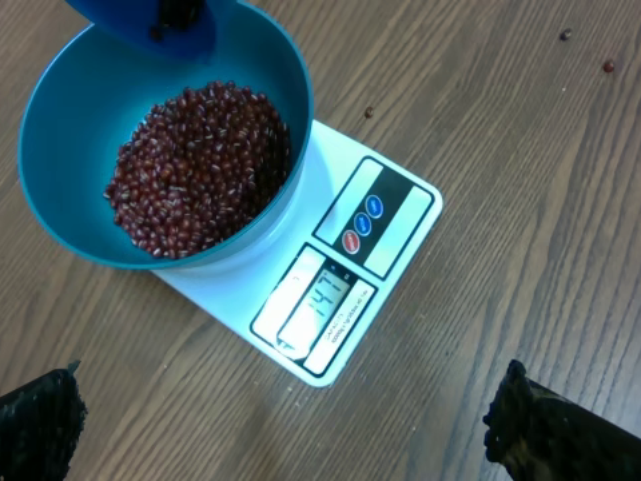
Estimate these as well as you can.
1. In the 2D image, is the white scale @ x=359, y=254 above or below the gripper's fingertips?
above
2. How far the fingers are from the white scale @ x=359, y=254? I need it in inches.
7.5 inches
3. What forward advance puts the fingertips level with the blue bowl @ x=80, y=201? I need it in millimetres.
180 millimetres
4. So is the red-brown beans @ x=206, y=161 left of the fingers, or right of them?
left
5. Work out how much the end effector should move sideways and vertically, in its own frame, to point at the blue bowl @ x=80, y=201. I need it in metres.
0.132 metres to the left, 0.023 metres down
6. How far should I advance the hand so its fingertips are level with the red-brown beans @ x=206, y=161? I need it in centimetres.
19.2 centimetres
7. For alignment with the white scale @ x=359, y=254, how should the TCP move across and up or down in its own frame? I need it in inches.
1.7 inches to the right, 2.3 inches down
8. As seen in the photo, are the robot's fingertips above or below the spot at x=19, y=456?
above
